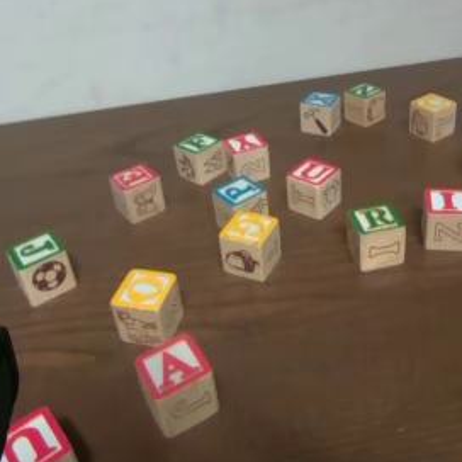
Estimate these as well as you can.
How much jaw opening does the block seen at <175, 372> require? Answer: 0.032 m
quick check: the block seen at <175, 372> or the cube seen at <39, 262> closer to cam? Answer: the block
